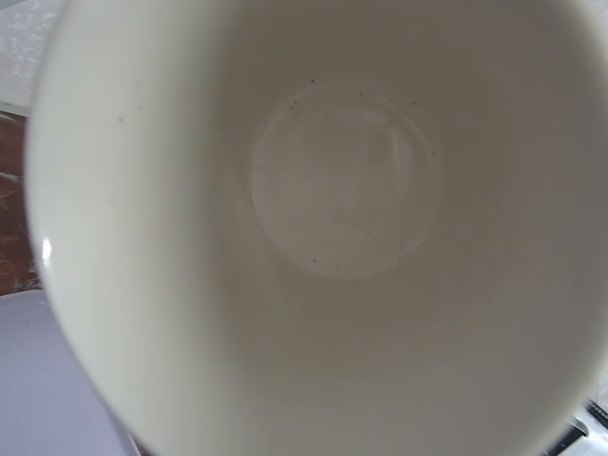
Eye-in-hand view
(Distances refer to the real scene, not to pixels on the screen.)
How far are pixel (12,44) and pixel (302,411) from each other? 60.4 cm
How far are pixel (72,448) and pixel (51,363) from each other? 7.8 cm
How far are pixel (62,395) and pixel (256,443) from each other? 37.5 cm
